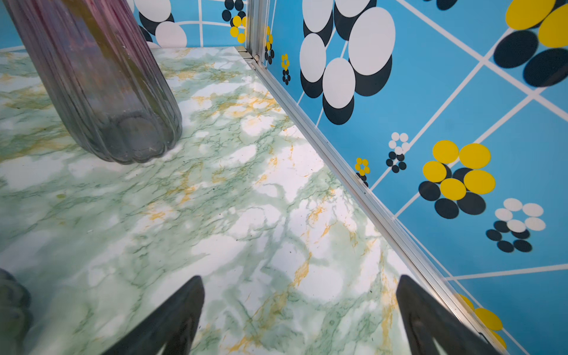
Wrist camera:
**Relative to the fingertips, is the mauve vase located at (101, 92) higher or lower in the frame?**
Higher.

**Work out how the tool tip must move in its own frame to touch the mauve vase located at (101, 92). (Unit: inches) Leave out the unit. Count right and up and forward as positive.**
-6.9, 2.7, 4.9

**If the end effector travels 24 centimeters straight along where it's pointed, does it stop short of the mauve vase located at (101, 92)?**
Nope.

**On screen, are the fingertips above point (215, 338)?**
Yep.

